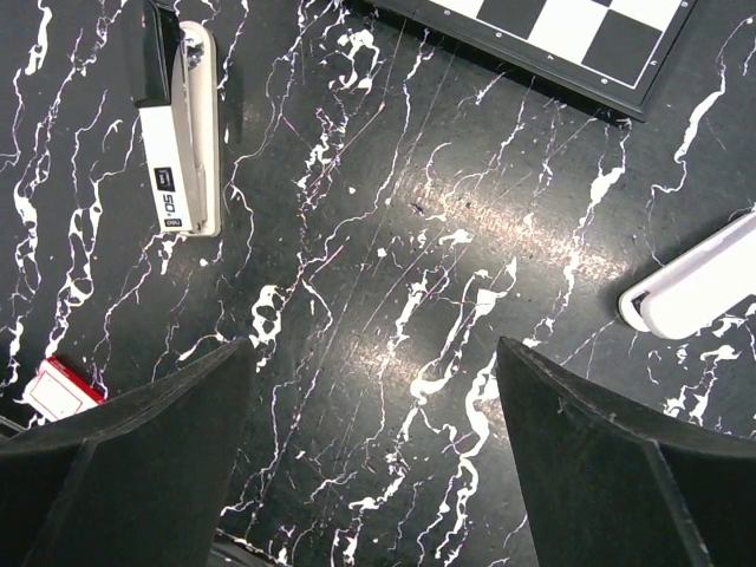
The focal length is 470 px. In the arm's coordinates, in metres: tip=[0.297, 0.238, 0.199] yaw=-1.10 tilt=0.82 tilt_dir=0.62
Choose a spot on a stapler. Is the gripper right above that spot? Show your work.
Stapler: pixel (169, 53)
Where the gripper would land: (416, 300)
Error right in the picture ~ -0.151 m
Error up in the picture ~ 0.158 m
Picture right, in the arm's axes = (cos(yaw), sin(yaw)) = (cos(-1.10), sin(-1.10)) = (0.454, -0.891)
Picture up, in the arm's axes = (-sin(yaw), cos(yaw)) = (0.891, 0.454)
Move = error right * picture right + error up * picture up = -0.151 * (0.454, -0.891) + 0.158 * (0.891, 0.454) = (0.072, 0.206) m
Goal = tip + move = (0.297, 0.238) + (0.072, 0.206) = (0.369, 0.444) m
Length of the move = sqrt(0.072**2 + 0.206**2) = 0.218 m
Lined up (within 0.02 m)? 0.218 >= 0.02, so no
